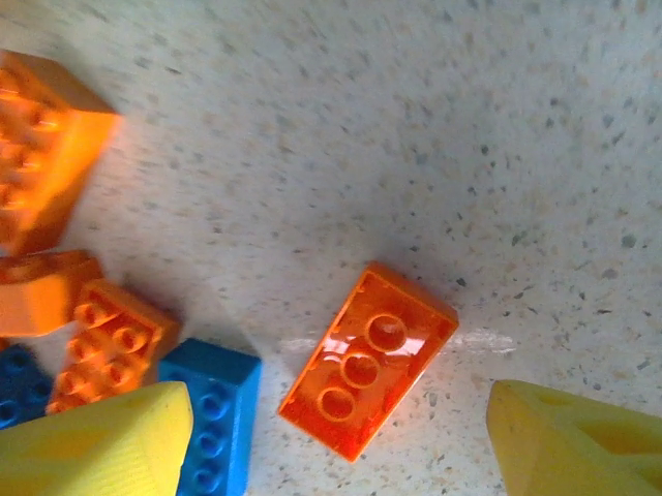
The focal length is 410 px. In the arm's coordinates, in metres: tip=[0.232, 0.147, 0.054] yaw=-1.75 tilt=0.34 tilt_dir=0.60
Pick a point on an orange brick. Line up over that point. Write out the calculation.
Orange brick: pixel (368, 362)
Where the gripper would land: (365, 338)
Error right in the image ≈ 0.001 m
Error up in the image ≈ -0.009 m
Image right, in the arm's axes = (cos(yaw), sin(yaw)) = (cos(-1.75), sin(-1.75)) = (-0.178, -0.984)
Image up, in the arm's axes = (-sin(yaw), cos(yaw)) = (0.984, -0.178)
Move = error right · image right + error up · image up = 0.001 · (-0.178, -0.984) + (-0.009) · (0.984, -0.178) = (-0.009, 0.001) m
New position = tip + move = (0.232, 0.147) + (-0.009, 0.001) = (0.223, 0.148) m
Distance to move = √((-0.009)² + 0.001²) = 0.009 m
Lined up before the move (within 0.02 m)? 0.009 < 0.02, so yes
